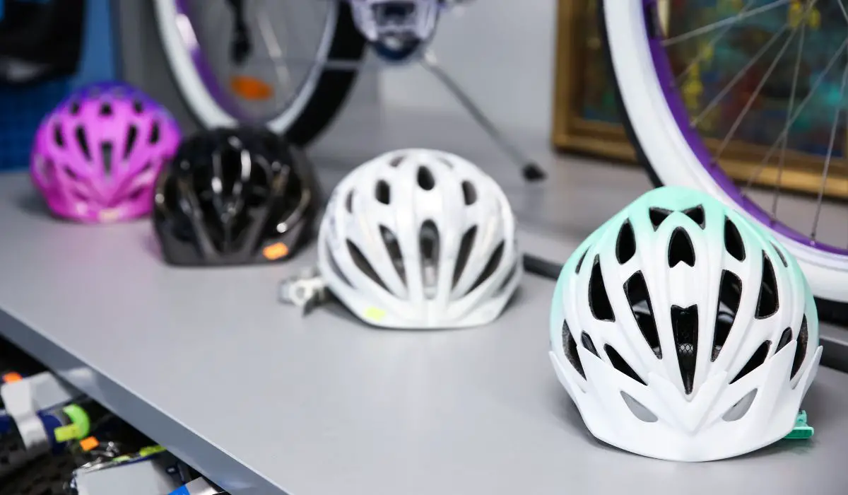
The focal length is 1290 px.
[request] Could you tell me the width of the black helmet @ x=234, y=199 in m? Roughly is fine. Answer in a sentence.
[reply] That'd be about 0.2 meters.
[request] Which is the far one, the pink helmet @ x=102, y=153 or the white and mint green helmet @ x=685, y=329? Tell me briefly.
[reply] The pink helmet, by depth.
[request] I'm trying to figure out if the bike stand or the black helmet @ x=234, y=199 is closer to the camera. Which? Answer in a sentence.
[reply] The nearer one is the black helmet.
